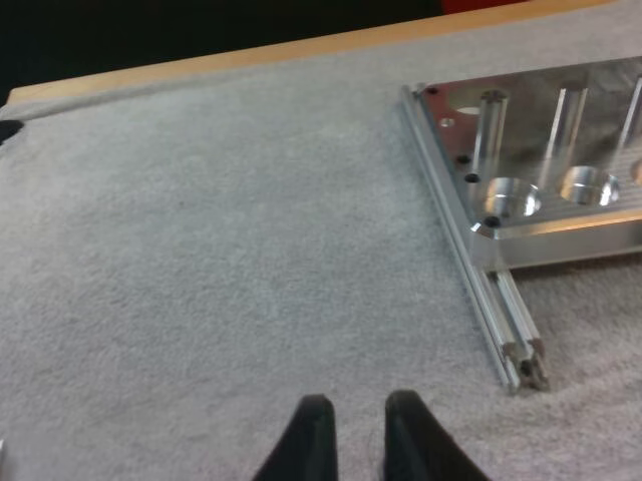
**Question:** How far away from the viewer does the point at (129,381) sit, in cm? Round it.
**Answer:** around 40 centimetres

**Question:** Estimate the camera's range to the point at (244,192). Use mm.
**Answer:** around 527 millimetres

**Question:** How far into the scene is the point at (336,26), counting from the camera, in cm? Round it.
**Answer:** around 99 centimetres

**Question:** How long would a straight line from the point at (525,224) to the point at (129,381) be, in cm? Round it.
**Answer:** around 27 centimetres

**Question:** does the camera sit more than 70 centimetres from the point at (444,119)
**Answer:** no

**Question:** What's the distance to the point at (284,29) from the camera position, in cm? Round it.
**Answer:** around 97 centimetres

